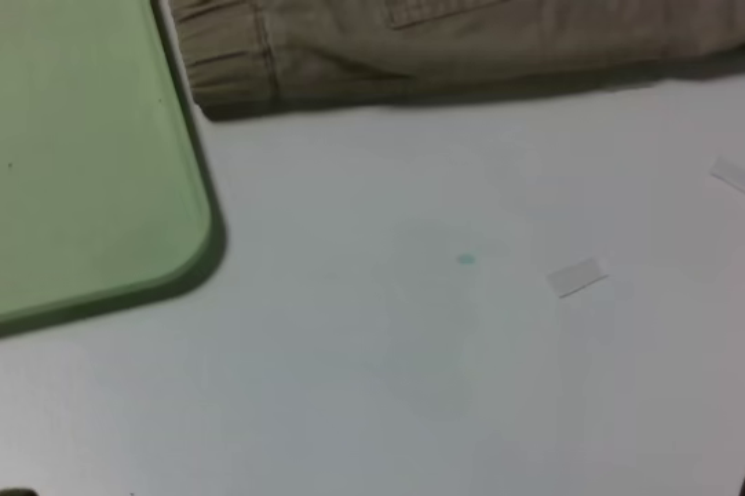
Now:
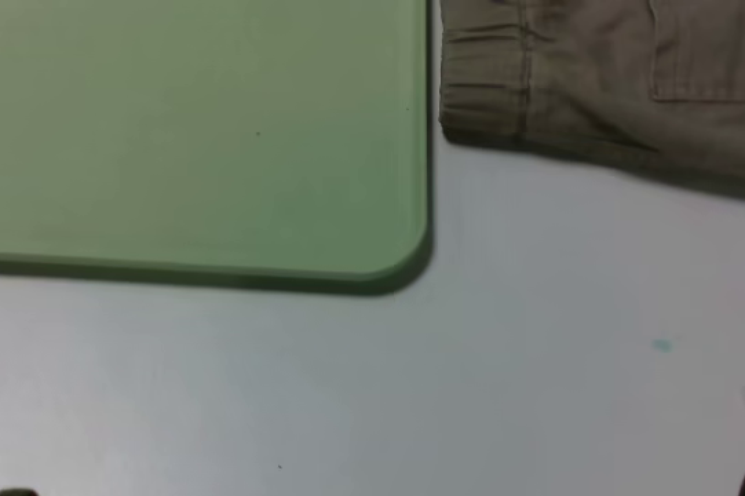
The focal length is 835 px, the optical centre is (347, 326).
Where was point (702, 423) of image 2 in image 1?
[520, 320]
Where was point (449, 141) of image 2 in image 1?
[211, 119]
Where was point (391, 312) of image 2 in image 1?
[201, 306]
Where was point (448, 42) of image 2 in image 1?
[178, 23]
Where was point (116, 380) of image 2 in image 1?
out of view
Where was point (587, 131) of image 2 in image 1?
[338, 75]
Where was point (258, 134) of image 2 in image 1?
[10, 166]
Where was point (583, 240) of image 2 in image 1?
[366, 181]
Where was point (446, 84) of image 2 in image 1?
[189, 65]
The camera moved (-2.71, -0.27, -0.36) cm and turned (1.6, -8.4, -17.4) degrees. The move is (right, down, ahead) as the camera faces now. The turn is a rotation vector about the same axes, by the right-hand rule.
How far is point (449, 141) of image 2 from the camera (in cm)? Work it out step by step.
In image 1: (211, 119)
Lens distortion: small
With the camera's turn undone = (211, 119) rotated by (-1.6, 8.4, 17.4) degrees = (397, 132)
Disparity in x = 397 − 449 = -52 px
Pixels from centre = 397 − 347 = 50 px
Depth = (focal length × move right − pixels from centre × move ahead) / disparity = (835 × (-2.71) − 50 × (-0.36)) / (-52) = (-2262.85 − (-18)) / (-52) = -2244.85 / (-52) = 43.2 cm
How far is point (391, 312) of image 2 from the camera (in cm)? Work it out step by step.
In image 1: (201, 306)
Lens distortion: small
With the camera's turn undone = (201, 306) rotated by (-1.6, 8.4, 17.4) degrees = (332, 305)
Disparity in x = 332 − 391 = -59 px
Pixels from centre = 332 − 347 = -15 px
Depth = (focal length × move right − pixels from centre × move ahead) / disparity = (835 × (-2.71) − (-15) × (-0.36)) / (-59) = (-2262.85 − 5.4) / (-59) = -2268.25 / (-59) = 38.4 cm
